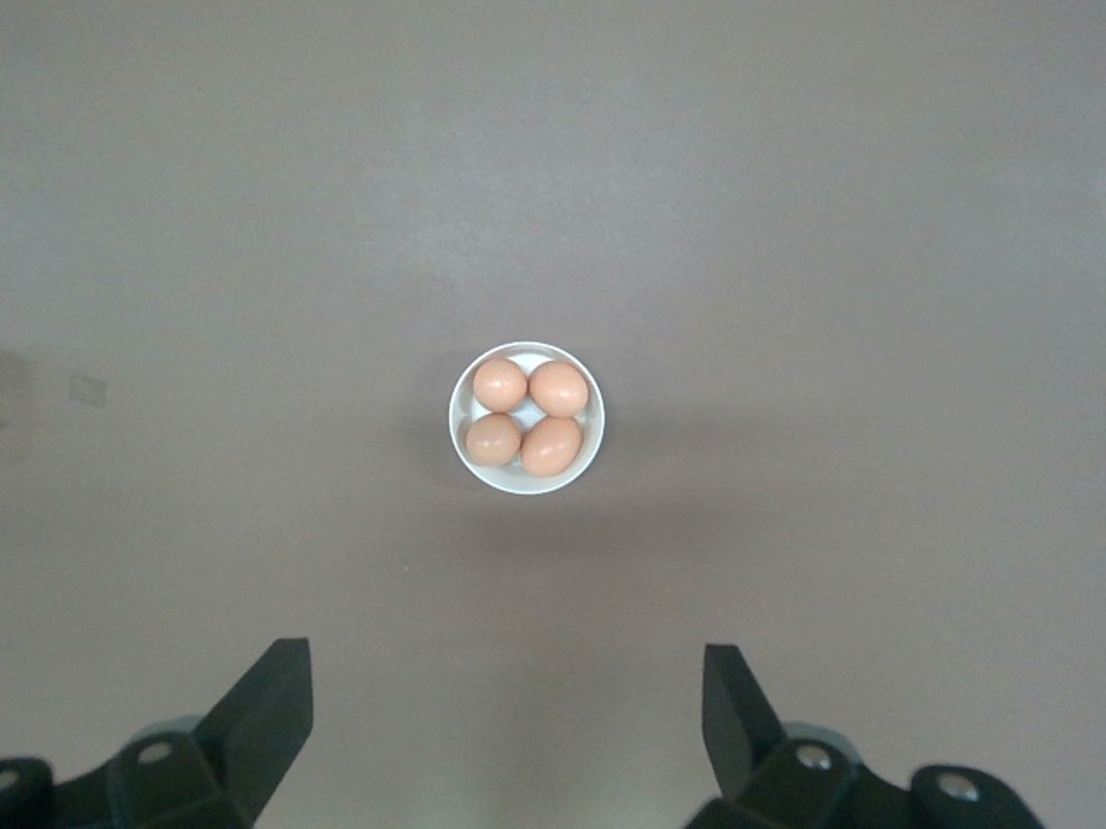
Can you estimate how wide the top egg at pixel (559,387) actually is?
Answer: 4.7 centimetres, roughly.
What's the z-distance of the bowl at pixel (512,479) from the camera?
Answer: The bowl at pixel (512,479) sits about 53.1 centimetres away.
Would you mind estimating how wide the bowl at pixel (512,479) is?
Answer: Maybe 12.1 centimetres.
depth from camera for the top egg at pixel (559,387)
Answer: Maybe 50.8 centimetres.
